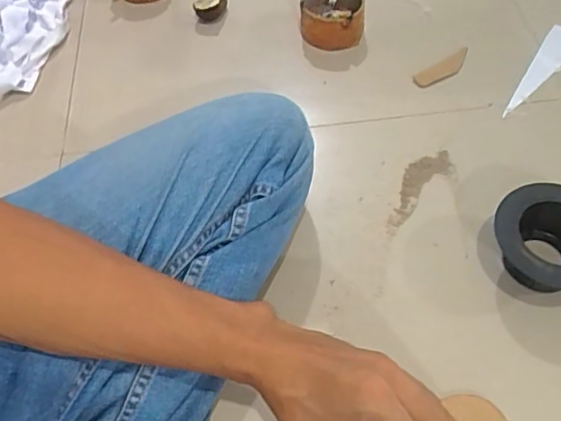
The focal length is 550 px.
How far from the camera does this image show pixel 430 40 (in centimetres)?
72.7

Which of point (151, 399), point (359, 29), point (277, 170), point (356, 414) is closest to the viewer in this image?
point (356, 414)

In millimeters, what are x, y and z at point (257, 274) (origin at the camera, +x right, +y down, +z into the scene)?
(-19, 53, 462)

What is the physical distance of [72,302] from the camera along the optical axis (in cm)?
34.5

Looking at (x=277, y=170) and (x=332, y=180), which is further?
(x=332, y=180)

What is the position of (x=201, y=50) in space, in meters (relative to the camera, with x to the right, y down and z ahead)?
(-0.106, -0.215, 0.741)

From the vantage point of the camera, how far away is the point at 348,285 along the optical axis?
20.60 inches

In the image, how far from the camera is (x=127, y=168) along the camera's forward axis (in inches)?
17.58

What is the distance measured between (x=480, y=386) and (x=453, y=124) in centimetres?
30.6

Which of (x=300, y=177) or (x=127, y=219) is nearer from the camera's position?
(x=127, y=219)

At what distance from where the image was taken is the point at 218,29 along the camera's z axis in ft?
2.446

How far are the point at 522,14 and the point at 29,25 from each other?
0.667 m

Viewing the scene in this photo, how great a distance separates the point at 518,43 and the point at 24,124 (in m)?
0.629

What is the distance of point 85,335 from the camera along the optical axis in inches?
13.74

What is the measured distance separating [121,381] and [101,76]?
467mm

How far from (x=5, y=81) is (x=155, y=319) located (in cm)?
48.7

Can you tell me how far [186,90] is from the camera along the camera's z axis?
2.335 ft

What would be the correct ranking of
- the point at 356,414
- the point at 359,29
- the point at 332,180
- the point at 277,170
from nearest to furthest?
the point at 356,414, the point at 277,170, the point at 332,180, the point at 359,29

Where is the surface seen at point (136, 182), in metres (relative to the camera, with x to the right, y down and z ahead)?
(-0.113, -0.022, 0.438)

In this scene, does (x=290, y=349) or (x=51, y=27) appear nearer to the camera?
(x=290, y=349)

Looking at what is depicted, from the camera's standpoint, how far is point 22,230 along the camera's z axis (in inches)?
13.65

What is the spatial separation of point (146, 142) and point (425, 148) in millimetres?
314

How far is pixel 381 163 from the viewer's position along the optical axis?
60.6 cm
